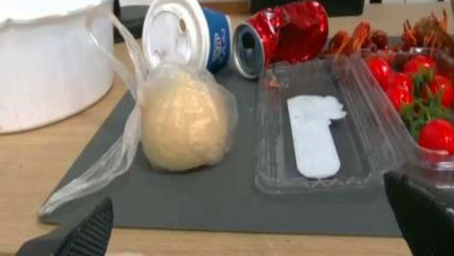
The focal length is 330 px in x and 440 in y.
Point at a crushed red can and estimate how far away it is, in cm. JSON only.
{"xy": [290, 32], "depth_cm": 42.6}
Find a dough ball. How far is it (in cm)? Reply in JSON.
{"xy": [186, 134], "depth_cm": 26.6}
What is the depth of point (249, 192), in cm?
25.6
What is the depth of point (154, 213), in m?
0.244
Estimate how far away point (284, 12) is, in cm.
42.0
